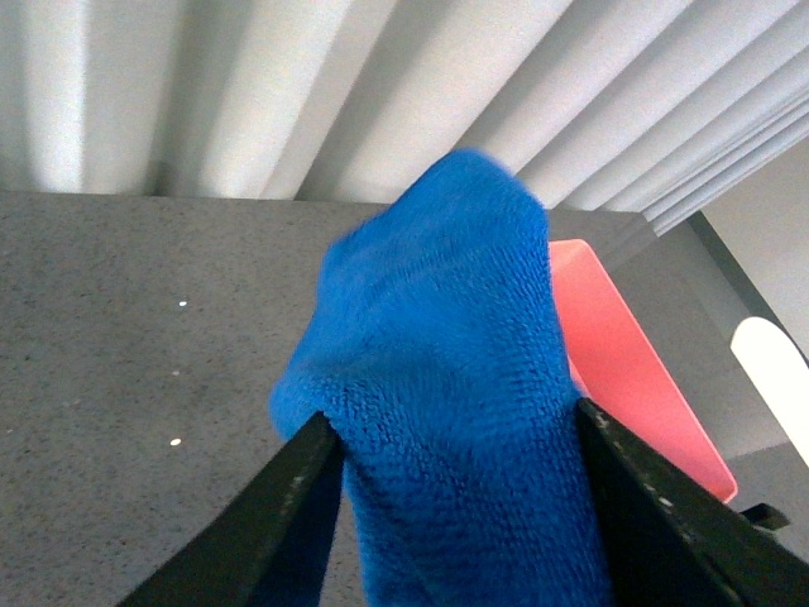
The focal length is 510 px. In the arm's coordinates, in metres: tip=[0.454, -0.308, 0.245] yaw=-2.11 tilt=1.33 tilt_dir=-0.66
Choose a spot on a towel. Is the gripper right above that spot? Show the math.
Towel: at (443, 381)
Going straight down, the gripper lands at: (448, 417)
Error right in the picture ~ -0.004 m
Error up in the picture ~ 0.005 m
Picture right, in the arm's axes = (cos(yaw), sin(yaw)) = (cos(-2.11), sin(-2.11)) = (-0.513, -0.858)
Picture up, in the arm's axes = (-sin(yaw), cos(yaw)) = (0.858, -0.513)
Move = error right * picture right + error up * picture up = -0.004 * (-0.513, -0.858) + 0.005 * (0.858, -0.513) = (0.006, 0.001) m
Goal = tip + move = (0.454, -0.308) + (0.006, 0.001) = (0.460, -0.307) m
Distance to move = sqrt(0.006**2 + 0.001**2) = 0.006 m
Lined up (within 0.02 m)? 0.006 < 0.02, so yes
